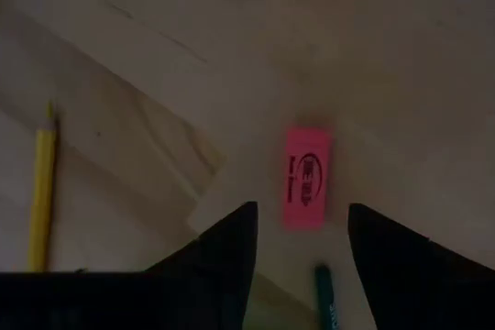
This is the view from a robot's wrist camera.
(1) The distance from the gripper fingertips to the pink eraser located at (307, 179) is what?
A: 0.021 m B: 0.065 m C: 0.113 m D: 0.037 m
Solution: D
